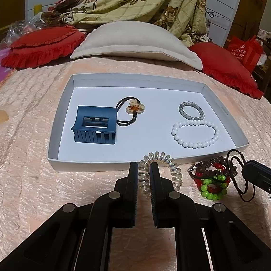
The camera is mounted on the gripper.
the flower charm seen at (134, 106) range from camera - 0.273 m
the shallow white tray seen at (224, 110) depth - 0.294 m
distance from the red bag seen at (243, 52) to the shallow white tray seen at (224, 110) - 1.068 m
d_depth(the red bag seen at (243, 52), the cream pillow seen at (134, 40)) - 0.439 m
